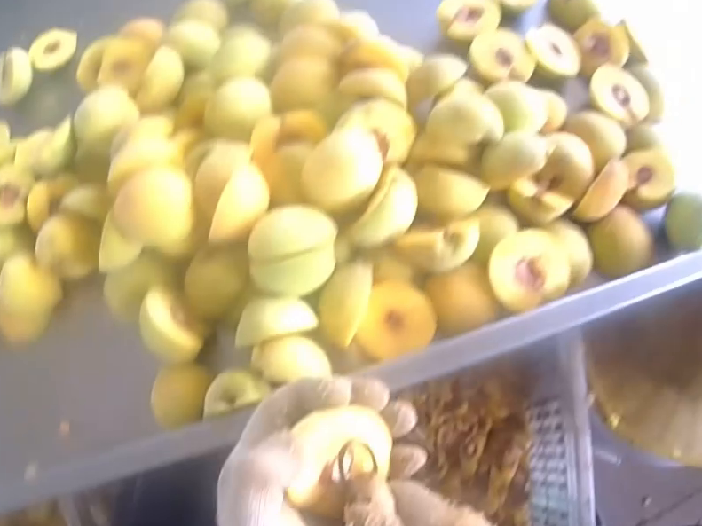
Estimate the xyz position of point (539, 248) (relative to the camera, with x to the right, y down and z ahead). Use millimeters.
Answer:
(151, -14, 424)

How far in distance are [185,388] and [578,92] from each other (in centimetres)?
49.6

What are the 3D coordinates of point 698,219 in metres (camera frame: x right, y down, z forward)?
(0.314, -0.050, 0.426)

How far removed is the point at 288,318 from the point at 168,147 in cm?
17.2

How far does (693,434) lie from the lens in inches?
20.02

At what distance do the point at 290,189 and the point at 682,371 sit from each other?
45.4 centimetres

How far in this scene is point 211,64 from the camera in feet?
1.579

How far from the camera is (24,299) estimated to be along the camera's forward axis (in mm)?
440

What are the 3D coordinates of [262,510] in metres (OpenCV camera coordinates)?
(-0.046, 0.125, 0.256)

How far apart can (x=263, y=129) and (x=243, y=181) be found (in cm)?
6.1

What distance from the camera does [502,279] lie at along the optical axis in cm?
41.7

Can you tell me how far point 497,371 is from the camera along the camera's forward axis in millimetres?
673

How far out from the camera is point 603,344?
1.774ft

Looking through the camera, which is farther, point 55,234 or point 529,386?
point 529,386

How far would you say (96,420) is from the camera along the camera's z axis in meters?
0.430

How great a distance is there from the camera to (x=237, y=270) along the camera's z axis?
1.399ft

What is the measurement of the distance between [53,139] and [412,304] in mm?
360

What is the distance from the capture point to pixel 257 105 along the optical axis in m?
0.452

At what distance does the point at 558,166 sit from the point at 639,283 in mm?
125
